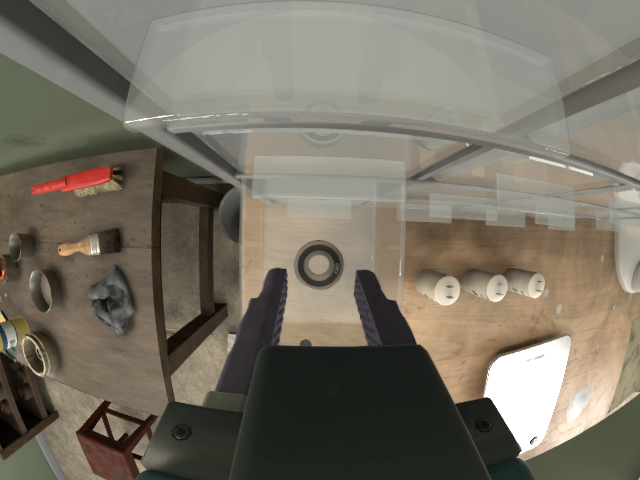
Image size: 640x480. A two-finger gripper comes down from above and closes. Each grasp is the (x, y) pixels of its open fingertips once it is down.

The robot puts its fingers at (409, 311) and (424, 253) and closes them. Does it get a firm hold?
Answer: No

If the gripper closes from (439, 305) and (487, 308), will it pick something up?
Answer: No

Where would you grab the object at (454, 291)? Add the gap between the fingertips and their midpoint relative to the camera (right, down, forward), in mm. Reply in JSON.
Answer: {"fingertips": [[426, 308], [446, 262]], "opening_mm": 50, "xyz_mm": [116, 46, 264]}

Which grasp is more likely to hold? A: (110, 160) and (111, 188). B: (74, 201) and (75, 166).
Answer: B

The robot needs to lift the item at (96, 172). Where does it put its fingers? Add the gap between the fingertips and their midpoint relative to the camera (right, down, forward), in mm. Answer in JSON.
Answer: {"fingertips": [[72, 196], [74, 171]], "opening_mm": 56, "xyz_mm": [-554, -126, 461]}

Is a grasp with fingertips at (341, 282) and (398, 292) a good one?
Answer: No

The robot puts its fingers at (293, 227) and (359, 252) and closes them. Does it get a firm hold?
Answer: No

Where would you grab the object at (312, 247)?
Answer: [[284, 268], [353, 252]]

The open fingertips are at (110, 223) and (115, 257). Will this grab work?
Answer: No

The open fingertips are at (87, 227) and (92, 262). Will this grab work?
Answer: Yes

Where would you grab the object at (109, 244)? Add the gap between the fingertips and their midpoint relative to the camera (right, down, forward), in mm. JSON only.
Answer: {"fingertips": [[86, 230], [89, 258]], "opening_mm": 65, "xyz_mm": [-535, 11, 501]}

